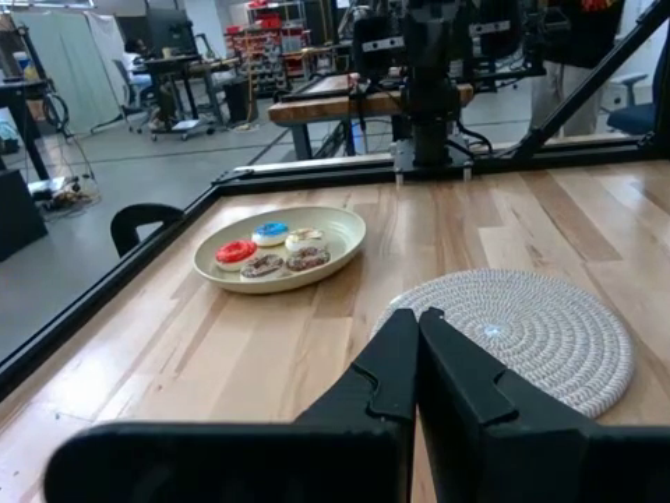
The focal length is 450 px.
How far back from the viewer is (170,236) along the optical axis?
0.662m

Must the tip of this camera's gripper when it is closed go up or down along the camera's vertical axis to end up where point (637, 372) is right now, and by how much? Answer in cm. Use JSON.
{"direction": "down", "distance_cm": 6.8}

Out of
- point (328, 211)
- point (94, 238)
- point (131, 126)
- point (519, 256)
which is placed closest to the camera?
point (519, 256)

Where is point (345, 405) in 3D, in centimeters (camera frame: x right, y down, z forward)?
(0.2, 2.1, 6.1)

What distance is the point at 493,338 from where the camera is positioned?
358 mm

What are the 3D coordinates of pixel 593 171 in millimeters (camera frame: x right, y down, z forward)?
(407, -127, 673)

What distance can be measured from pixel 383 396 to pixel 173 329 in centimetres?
42.8

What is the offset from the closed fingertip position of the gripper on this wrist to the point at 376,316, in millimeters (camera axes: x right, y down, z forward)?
(18, 41, 312)

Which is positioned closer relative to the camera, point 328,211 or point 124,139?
point 328,211

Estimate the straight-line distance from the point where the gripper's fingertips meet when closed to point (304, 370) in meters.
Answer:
0.277

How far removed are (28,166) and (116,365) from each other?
15.562ft

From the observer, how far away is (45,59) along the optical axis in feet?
14.779

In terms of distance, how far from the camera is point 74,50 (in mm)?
4700

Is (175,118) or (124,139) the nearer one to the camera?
(175,118)

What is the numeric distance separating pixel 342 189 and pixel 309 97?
3.571 feet

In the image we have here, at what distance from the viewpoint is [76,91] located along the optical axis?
15.583 feet

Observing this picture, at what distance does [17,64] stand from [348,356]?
4.705m

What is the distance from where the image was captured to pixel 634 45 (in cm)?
62.7

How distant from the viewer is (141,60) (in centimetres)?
476.6

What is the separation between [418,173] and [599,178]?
0.906ft

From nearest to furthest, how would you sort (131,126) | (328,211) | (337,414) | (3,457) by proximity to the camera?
(337,414)
(3,457)
(328,211)
(131,126)

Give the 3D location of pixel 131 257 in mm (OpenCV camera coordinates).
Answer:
(-251, 8, 588)

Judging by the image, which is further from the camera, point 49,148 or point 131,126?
point 131,126

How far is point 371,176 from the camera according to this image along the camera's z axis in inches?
30.21

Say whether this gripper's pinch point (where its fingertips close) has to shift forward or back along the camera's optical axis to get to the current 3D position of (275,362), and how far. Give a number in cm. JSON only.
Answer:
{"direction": "forward", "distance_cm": 27.7}

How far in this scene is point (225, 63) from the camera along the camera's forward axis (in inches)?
191.66

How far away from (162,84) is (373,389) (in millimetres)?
5459
